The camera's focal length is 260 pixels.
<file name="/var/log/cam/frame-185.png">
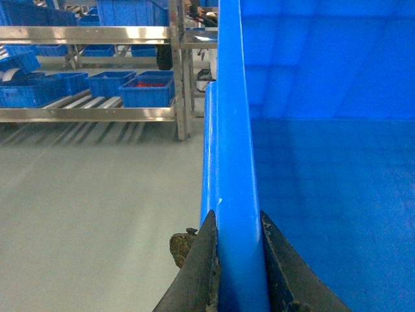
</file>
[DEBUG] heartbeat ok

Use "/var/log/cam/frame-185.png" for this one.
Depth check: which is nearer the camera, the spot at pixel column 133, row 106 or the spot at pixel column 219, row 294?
The nearer one is the spot at pixel column 219, row 294.
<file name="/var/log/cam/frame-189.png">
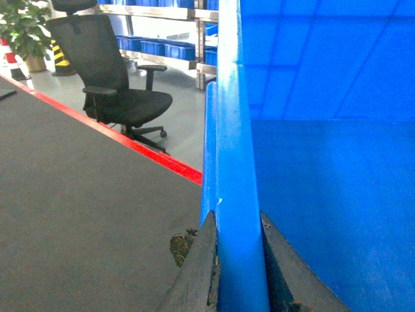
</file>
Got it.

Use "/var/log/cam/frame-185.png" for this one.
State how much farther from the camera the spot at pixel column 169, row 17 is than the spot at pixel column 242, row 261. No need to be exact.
Roughly 1.52 metres farther from the camera.
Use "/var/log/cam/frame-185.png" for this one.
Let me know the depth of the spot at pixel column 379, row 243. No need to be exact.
It's roughly 0.25 metres from the lens.
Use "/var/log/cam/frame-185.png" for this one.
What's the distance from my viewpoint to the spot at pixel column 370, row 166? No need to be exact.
It's roughly 0.30 metres from the lens.
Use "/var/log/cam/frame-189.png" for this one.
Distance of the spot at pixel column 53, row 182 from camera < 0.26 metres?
nope
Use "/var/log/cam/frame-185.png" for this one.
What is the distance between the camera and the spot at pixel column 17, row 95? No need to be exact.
Its depth is about 1.84 metres.
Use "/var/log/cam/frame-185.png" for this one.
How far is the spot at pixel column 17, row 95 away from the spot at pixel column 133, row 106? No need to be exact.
The distance is about 0.84 metres.
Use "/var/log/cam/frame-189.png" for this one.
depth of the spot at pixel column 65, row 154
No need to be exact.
It's 0.68 metres away.
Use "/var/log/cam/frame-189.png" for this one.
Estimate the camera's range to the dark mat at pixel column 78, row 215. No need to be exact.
About 0.50 metres.
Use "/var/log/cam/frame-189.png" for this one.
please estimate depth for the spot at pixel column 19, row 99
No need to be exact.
Approximately 0.97 metres.
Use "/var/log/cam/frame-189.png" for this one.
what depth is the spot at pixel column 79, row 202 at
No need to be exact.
Around 0.53 metres.
